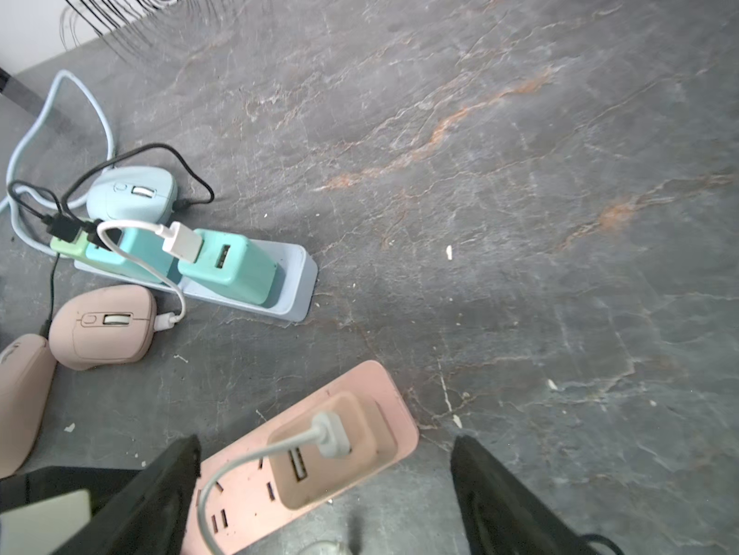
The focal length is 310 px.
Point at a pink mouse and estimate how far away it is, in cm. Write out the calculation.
Location: (101, 327)
Edges: (49, 335), (155, 319)
Apparent size = √((155 − 49)² + (335 − 319)²) = 107 px
Physical size ≈ 8.5 cm
Depth = focal length × physical size ÷ apparent size = 310 × 8.5 ÷ 107 = 24.6 cm
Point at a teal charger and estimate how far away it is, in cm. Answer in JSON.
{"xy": [227, 269], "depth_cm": 15.4}
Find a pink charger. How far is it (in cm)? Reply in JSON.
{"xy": [360, 446], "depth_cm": 10.6}
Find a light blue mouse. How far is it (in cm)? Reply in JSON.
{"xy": [133, 192], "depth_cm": 27.8}
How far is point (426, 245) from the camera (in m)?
0.199
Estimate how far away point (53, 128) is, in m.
0.451
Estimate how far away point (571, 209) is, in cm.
17.6
